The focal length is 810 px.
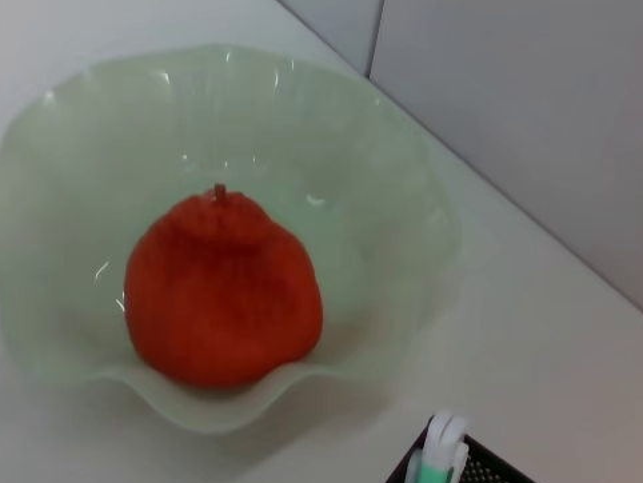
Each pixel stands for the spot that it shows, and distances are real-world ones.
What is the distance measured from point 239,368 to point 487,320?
0.458 feet

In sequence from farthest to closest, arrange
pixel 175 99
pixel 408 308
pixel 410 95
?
1. pixel 410 95
2. pixel 175 99
3. pixel 408 308

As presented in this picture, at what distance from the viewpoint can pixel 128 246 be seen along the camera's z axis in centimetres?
39.5

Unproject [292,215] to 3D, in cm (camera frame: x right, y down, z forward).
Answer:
(-1.5, -1.4, 42.4)

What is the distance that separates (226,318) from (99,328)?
0.070 m

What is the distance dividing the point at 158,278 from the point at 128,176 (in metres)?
0.099

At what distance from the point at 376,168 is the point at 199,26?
0.190m

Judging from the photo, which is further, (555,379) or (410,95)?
(410,95)

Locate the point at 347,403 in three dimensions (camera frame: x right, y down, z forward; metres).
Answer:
(0.012, 0.073, 0.366)

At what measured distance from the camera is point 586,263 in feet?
1.411

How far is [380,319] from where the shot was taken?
0.360m

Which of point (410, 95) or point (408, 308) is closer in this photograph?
point (408, 308)

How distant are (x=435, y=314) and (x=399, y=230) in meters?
0.046

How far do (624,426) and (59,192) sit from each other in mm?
285

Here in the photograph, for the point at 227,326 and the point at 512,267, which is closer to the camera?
the point at 227,326

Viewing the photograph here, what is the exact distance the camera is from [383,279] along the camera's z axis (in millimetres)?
381

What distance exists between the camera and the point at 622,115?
1.210 ft

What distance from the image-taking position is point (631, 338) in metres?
0.405

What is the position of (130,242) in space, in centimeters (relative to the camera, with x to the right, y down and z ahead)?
(-9.4, 0.0, 39.7)

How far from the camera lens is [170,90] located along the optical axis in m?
0.421

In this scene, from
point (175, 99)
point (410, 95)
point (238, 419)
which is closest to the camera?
point (238, 419)

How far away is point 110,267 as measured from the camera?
0.383 metres

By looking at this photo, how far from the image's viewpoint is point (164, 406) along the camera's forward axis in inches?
11.87
